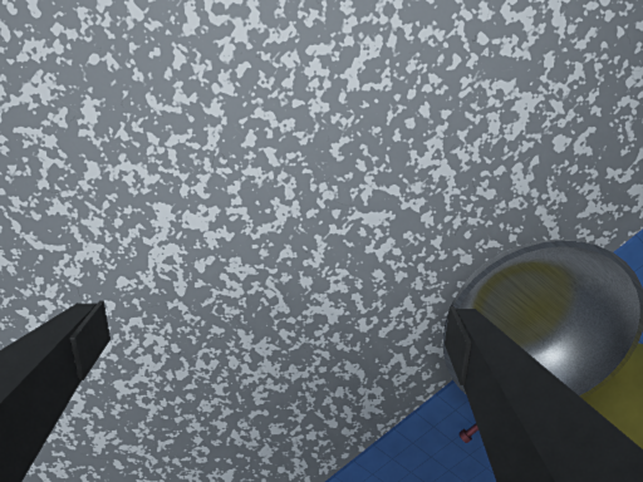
Which has the lower depth value, point (410, 107) or the bolt seen at (469, 433)?
A) the bolt seen at (469, 433) B) point (410, 107)
Answer:
B
Tell me how far into the scene the bowl seen at (560, 308) sits, measured from the camera.
A) 11 in B) 4 in C) 7 in D) 17 in
Answer:
A
how far away is point (381, 326) from the camera in this shot
A) 11 in B) 7 in
Answer:
A
For point (335, 442) and point (540, 142), whose distance to the camera is larger?
A) point (540, 142) B) point (335, 442)
Answer:
B
